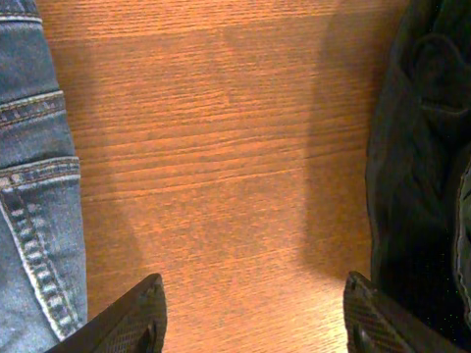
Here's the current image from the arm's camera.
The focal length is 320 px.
Looking at the image, how far left or right of the fingertips is the jeans near (13, 239) in inches?
Answer:
4.8 in to the left
Fingertips to the back pocket near (34, 187), what's the distance in inches?
Answer:
5.4 in
What's the forward offset of the jeans near (13, 239) from the fingertips along the tool axis in inches?
Answer:
2.2 in
